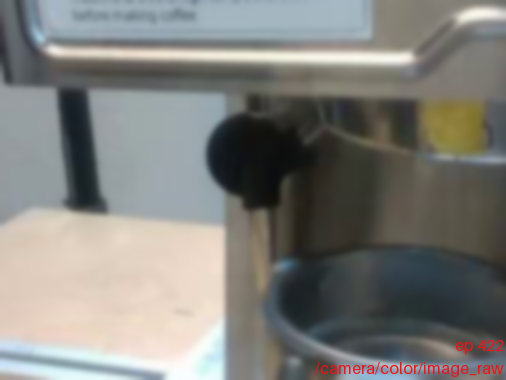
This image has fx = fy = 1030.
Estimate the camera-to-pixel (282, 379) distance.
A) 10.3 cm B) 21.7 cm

B)

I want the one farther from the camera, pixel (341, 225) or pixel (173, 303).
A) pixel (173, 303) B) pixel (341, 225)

A)

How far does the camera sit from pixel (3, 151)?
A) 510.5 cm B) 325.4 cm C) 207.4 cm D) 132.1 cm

D)

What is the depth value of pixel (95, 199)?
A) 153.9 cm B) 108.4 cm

B)

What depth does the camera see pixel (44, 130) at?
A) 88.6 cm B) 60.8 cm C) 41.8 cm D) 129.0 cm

D)

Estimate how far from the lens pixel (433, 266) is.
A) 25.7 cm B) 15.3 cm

A)

